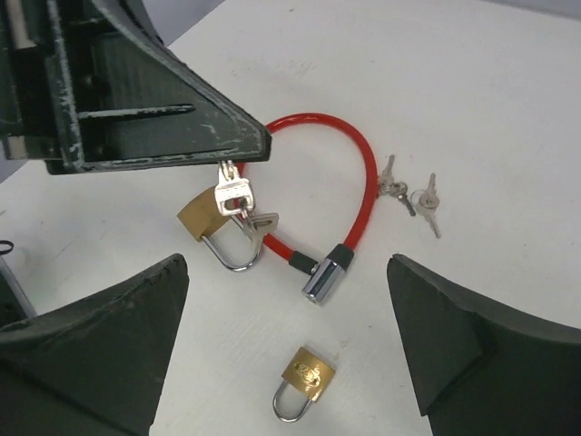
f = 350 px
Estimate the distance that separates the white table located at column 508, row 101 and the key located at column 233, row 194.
Around 39.0 cm.
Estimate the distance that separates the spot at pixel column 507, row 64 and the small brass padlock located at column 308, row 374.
Around 43.4 cm.
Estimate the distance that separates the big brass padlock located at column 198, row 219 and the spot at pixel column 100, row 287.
Around 13.9 cm.
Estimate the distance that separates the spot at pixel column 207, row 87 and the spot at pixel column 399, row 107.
Around 34.0 cm.
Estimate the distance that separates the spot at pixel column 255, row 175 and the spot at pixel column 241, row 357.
Around 21.1 cm.
